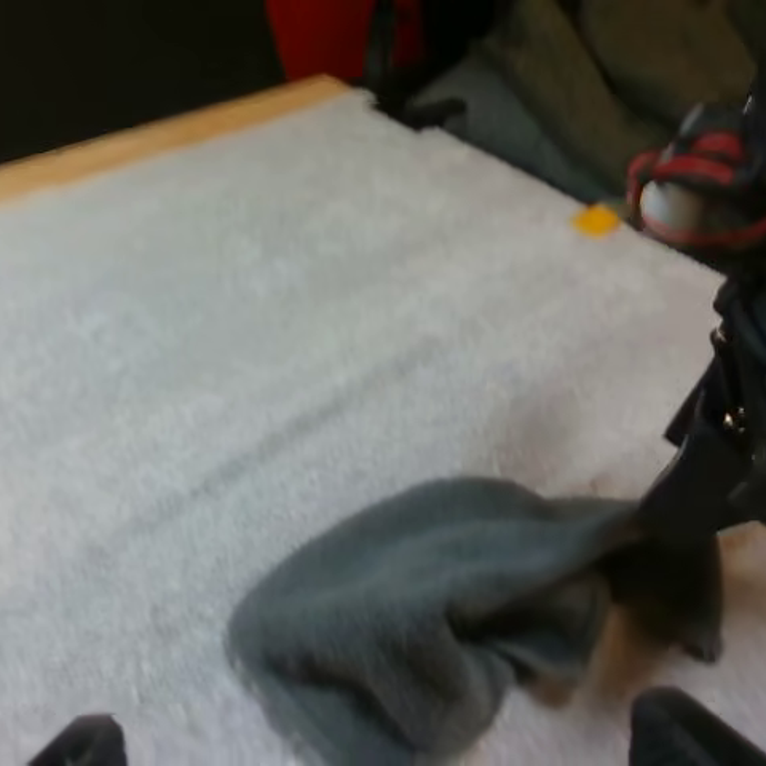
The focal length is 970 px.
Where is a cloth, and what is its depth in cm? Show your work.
Pixel: (383, 645)
Edges: (254, 688), (644, 543)
Size in pixels = √((644 - 254)² + (688 - 543)²) = 416 px
Actual size ≈ 18.1 cm
Distance from the camera = focal length × actual size / size in pixels = 970 × 18.1 / 416 = 42.2 cm
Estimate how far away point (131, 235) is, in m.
0.606
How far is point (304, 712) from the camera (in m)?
0.385
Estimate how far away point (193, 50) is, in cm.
80.7
